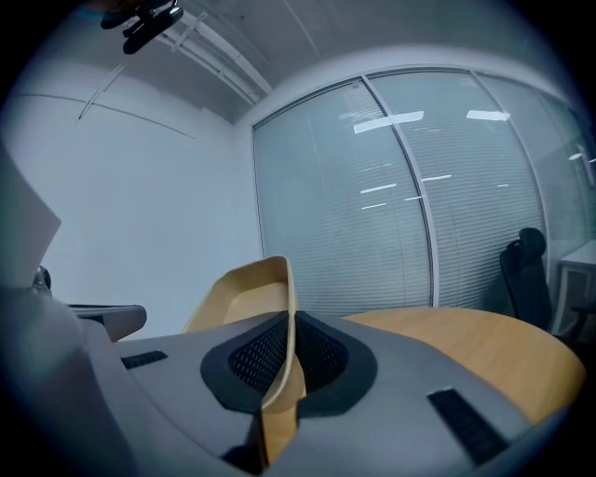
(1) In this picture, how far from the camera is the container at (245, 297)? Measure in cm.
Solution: It's 16.7 cm away.
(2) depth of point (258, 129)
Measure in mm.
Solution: Its depth is about 1009 mm.
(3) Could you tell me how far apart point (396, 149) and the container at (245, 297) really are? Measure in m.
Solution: approx 0.954 m
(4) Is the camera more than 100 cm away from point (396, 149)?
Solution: No
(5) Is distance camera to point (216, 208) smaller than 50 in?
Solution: Yes
